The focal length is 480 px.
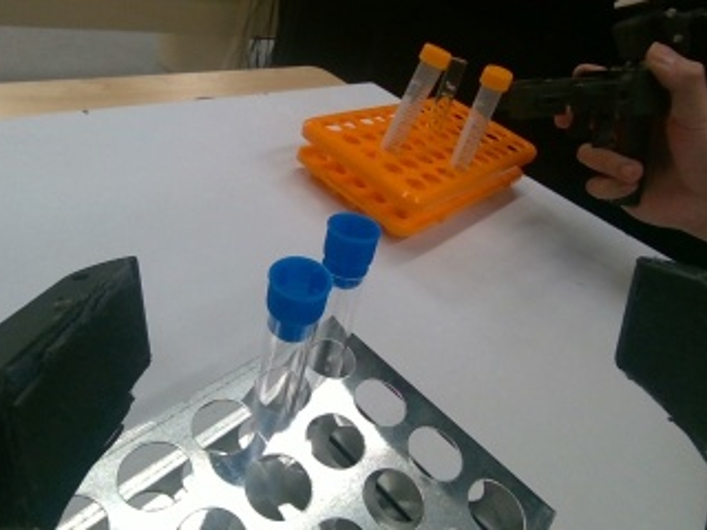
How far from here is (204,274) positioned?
28.9 centimetres

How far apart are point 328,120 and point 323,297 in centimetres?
30.4

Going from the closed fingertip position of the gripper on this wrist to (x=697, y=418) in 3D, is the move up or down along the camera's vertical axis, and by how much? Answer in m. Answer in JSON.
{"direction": "down", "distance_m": 0.023}

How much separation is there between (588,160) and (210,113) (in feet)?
1.12

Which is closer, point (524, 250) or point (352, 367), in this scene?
point (352, 367)

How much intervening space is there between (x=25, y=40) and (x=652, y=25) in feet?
5.80

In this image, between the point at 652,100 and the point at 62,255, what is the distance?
41.1 cm

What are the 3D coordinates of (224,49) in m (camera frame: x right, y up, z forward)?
(-0.494, 0.821, 1.802)

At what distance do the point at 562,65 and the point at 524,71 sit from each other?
0.08 meters

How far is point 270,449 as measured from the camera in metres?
0.14

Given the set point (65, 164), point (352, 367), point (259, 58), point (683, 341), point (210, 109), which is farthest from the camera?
point (259, 58)

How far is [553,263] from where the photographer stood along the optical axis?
43.0cm

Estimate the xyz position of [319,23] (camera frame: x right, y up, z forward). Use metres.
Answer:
(-0.102, 0.717, 1.413)

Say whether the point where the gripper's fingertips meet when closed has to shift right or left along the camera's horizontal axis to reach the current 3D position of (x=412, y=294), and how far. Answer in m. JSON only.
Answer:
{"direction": "right", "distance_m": 0.036}

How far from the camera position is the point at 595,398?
313 millimetres

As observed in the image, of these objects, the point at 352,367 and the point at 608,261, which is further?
the point at 608,261

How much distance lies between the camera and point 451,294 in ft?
1.15

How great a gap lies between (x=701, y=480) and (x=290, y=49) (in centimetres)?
147.7

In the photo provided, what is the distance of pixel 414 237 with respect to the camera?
39.6cm

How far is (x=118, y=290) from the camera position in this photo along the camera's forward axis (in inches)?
2.96

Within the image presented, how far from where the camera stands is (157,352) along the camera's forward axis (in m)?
0.24

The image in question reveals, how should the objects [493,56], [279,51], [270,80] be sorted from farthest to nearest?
[279,51]
[493,56]
[270,80]

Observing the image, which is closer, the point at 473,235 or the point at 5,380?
the point at 5,380

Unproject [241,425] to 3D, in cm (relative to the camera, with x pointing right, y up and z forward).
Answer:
(-3.3, -4.8, 14.1)

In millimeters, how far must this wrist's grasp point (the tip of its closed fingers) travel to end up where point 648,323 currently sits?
55

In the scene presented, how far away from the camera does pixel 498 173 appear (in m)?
0.45

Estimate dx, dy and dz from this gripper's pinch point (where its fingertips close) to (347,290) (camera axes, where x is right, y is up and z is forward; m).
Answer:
(-0.006, -0.006, 0.039)
